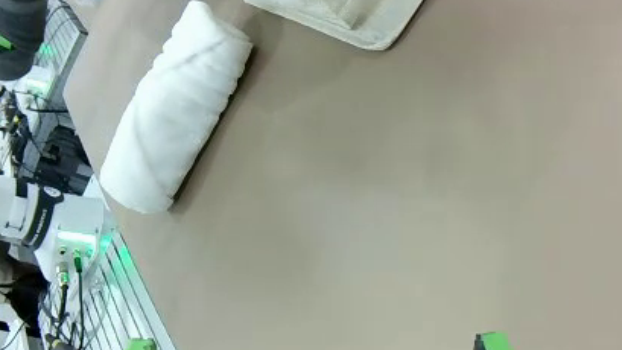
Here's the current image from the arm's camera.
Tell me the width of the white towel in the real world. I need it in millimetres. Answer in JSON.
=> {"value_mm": 90}
